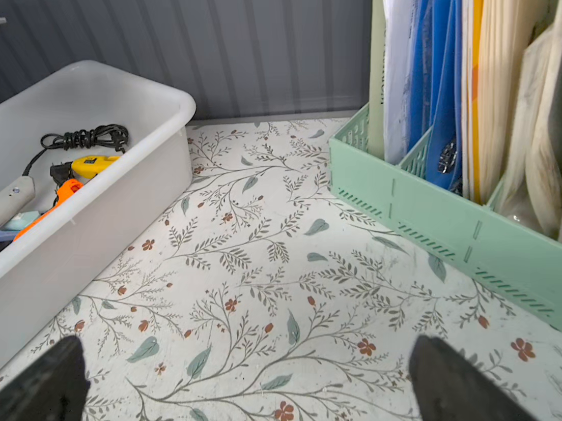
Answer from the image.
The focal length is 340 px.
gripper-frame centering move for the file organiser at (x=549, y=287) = Right 9.5 inches and down 4.9 inches.
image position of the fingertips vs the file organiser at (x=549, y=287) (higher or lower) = Lower.
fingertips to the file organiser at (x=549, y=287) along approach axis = 5.8 inches.
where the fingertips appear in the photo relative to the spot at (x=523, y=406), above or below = Above.
